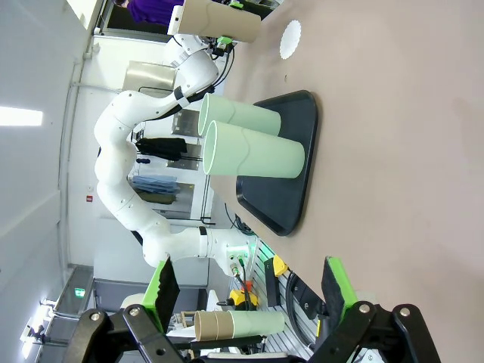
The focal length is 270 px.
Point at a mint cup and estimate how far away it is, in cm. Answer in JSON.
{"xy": [244, 115], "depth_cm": 51.3}
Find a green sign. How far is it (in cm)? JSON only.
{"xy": [79, 291], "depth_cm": 373.6}
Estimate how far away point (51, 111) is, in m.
2.954
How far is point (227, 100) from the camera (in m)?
0.502
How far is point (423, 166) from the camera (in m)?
0.235
